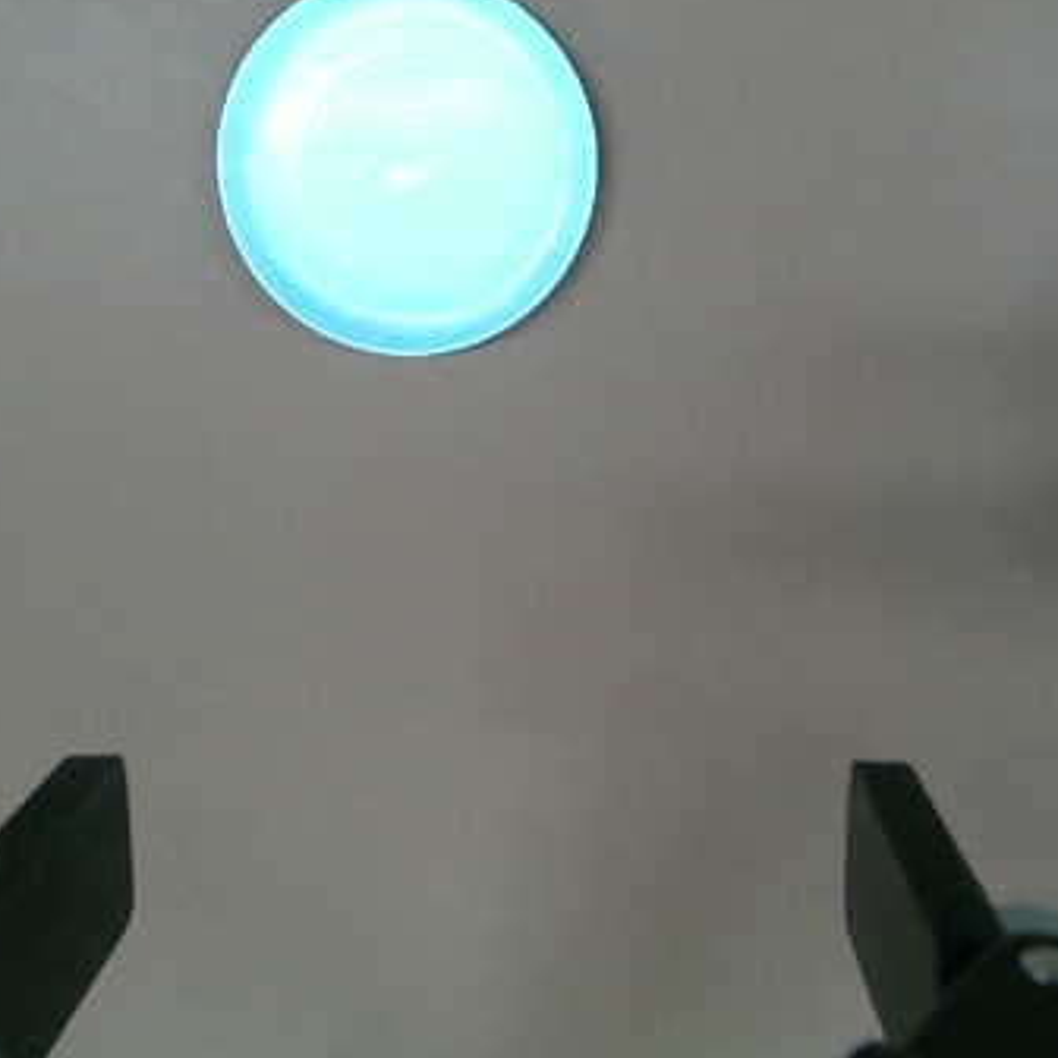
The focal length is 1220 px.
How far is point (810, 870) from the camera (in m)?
0.651
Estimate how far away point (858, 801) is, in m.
0.147
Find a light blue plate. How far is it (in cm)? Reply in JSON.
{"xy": [404, 127], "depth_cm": 59.3}
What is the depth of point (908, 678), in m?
0.633
